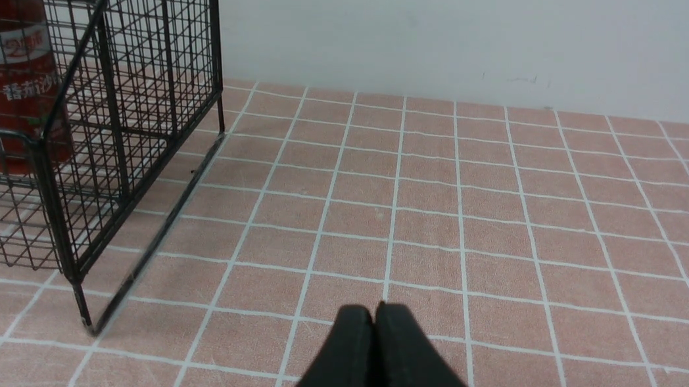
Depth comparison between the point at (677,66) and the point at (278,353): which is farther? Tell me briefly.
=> The farther one is the point at (677,66).
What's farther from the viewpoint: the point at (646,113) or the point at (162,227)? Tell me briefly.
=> The point at (646,113), I'd say.
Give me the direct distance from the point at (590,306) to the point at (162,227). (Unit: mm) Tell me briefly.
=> Around 290 millimetres, point to point.
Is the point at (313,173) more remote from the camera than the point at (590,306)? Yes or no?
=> yes
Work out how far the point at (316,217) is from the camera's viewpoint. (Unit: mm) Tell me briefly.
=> 439 millimetres or so.
